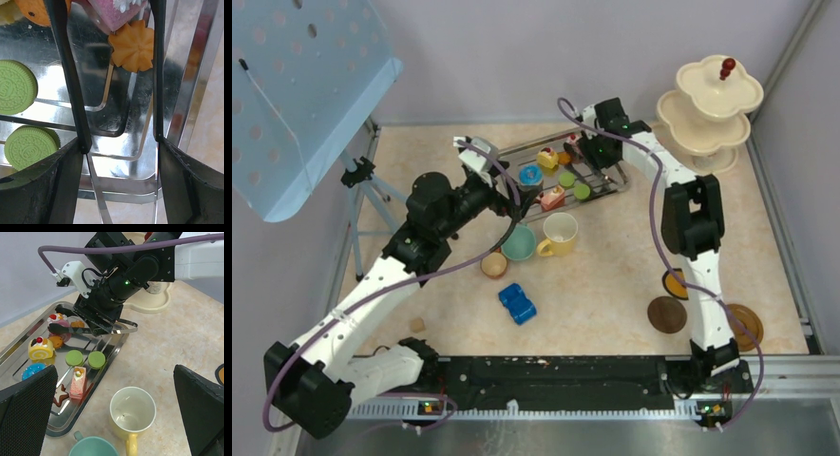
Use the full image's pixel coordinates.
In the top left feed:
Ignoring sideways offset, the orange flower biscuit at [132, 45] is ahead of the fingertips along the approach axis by 2.6 inches.
